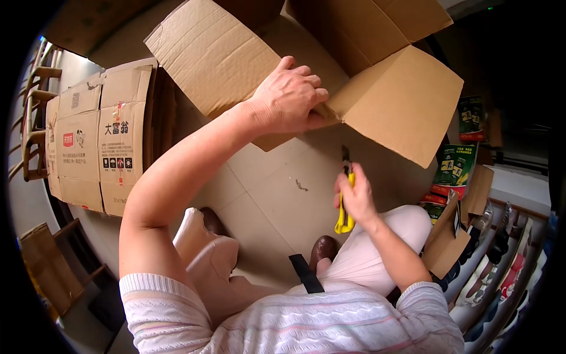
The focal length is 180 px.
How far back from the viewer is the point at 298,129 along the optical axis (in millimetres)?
235

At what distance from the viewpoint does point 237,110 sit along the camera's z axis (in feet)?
0.67

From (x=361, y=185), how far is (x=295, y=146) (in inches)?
12.20

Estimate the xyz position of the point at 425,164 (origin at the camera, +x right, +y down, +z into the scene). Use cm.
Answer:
(18.7, -0.8, 19.1)

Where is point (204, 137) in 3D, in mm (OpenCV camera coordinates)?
(-94, -39, 192)

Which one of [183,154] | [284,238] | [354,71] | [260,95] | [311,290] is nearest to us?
[183,154]

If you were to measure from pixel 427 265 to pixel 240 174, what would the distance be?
2.689 ft

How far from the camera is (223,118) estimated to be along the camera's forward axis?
202 mm

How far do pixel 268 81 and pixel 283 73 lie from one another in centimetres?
2.3

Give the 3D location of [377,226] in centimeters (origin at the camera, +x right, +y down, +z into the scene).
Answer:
(16.4, 9.9, 28.6)

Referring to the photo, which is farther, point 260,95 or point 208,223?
point 208,223

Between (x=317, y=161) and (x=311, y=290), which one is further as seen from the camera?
(x=317, y=161)

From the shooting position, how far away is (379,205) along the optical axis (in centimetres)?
66.8

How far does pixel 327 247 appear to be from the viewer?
592 mm

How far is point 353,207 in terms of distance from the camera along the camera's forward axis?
298mm

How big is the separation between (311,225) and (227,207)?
29.0 centimetres

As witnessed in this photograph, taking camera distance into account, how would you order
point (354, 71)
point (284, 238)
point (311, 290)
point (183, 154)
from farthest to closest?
point (284, 238)
point (354, 71)
point (311, 290)
point (183, 154)

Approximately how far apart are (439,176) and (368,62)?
64.5 centimetres

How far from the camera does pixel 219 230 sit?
0.54 metres

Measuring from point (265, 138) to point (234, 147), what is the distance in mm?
139

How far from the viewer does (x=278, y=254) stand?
1.966 ft

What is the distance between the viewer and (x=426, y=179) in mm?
663

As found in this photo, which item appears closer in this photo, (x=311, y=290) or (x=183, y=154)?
(x=183, y=154)
